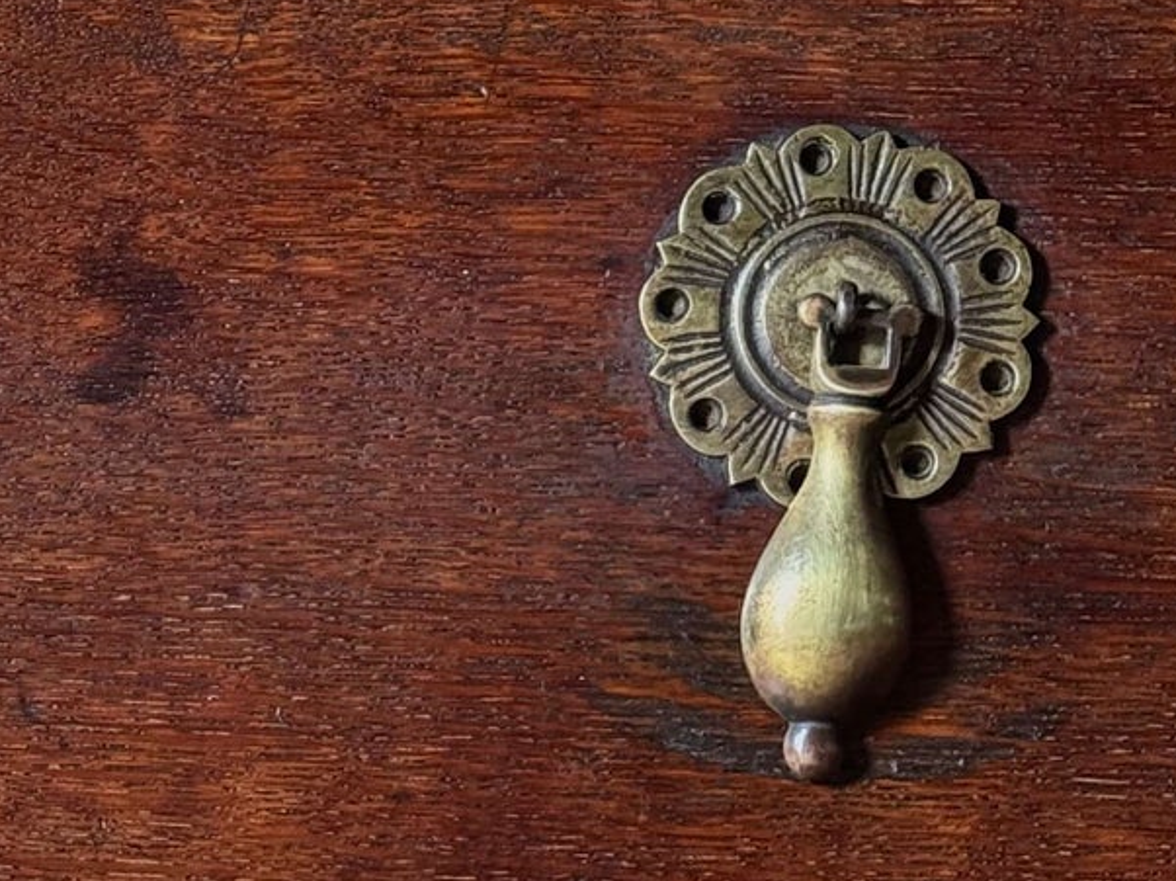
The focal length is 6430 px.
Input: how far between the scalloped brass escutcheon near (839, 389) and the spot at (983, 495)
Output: roughly 26 millimeters
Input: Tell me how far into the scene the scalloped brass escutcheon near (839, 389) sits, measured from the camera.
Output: roughly 802 millimeters
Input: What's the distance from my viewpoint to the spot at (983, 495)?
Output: roughly 812 millimeters
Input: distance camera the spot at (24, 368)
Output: roughly 817 millimeters
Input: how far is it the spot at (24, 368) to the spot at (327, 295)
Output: roughly 39 millimeters
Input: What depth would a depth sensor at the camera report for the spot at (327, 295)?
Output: roughly 815 millimeters
